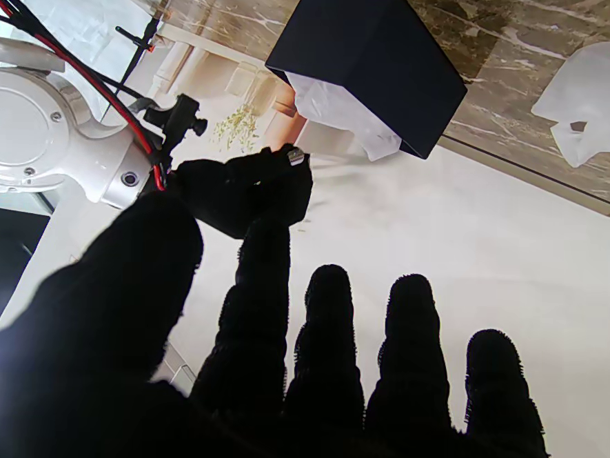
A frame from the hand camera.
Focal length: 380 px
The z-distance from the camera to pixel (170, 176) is 34 cm.
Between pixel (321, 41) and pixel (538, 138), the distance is 23 cm.
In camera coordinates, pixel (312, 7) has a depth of 33 cm.
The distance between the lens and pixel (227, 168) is 34 cm.
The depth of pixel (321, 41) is 30 cm.
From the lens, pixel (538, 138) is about 37 cm away.
